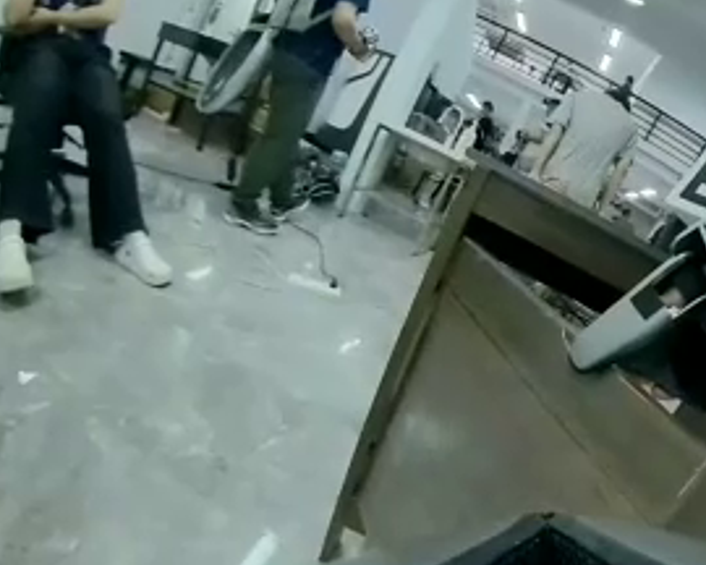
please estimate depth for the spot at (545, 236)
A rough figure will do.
The distance between the lens and the spot at (545, 236) is 42 centimetres.
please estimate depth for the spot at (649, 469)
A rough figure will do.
The distance between the lens and the spot at (649, 469) is 17 centimetres.
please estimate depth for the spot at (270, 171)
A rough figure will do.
The distance between the lens and the spot at (270, 171) is 226 centimetres.
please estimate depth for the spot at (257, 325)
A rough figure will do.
The distance between the lens and the spot at (257, 325) is 143 centimetres.
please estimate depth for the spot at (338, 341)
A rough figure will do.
The distance between the lens and the spot at (338, 341) is 147 centimetres.
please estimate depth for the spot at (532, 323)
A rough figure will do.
The distance between the lens and the spot at (532, 323) is 30 centimetres.
